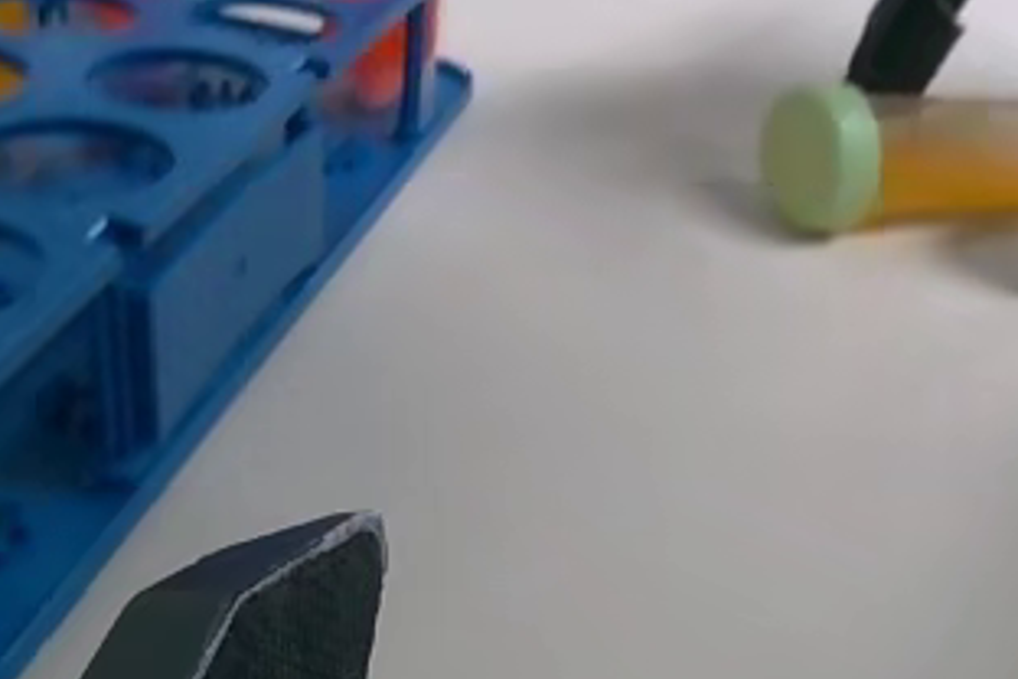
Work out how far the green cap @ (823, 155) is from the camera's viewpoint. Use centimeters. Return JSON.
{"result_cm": 30.7}
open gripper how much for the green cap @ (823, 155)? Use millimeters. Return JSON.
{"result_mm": 30}
